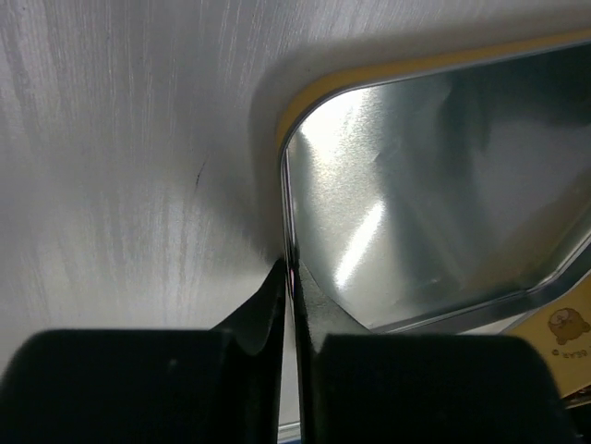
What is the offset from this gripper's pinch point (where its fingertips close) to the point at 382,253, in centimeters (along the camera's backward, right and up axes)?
(-1.4, 4.2, 0.5)

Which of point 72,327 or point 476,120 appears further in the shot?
point 72,327

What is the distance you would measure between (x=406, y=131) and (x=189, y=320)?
0.12 metres

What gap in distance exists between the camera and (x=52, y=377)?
0.103ft

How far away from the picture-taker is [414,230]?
6.19 inches

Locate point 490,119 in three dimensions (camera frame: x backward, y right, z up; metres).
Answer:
(-0.121, 0.066, 0.035)

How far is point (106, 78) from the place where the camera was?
8.0 centimetres

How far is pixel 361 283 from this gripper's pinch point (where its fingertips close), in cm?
4.7

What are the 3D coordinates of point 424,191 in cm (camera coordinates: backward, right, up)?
(-13.9, 4.9, 1.3)

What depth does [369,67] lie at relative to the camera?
0.10 metres

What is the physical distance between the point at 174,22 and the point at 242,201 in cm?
5.5

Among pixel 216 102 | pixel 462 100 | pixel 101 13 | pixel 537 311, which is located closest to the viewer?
pixel 101 13

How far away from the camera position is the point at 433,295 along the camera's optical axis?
0.690 ft

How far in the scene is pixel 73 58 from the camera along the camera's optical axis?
0.249 feet

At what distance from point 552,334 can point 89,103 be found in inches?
12.65

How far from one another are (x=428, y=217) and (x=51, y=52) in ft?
0.45

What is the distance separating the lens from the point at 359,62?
0.09 metres

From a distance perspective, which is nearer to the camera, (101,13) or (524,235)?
(101,13)

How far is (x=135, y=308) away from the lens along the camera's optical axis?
5.64 inches

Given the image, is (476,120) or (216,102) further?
(476,120)

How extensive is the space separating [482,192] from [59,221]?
154 mm

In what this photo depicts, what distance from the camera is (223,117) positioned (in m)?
0.10

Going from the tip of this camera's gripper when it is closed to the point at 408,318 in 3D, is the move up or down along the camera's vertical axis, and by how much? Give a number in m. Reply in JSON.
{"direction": "down", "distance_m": 0.041}

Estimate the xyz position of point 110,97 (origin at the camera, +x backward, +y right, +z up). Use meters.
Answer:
(-0.084, -0.043, 0.029)

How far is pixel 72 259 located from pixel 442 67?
0.13m

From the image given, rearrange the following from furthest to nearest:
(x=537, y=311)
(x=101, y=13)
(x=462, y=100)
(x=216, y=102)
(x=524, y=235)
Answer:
(x=537, y=311) > (x=524, y=235) > (x=462, y=100) > (x=216, y=102) > (x=101, y=13)

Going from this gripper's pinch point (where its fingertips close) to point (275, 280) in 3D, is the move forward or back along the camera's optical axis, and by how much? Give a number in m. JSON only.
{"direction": "back", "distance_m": 0.032}
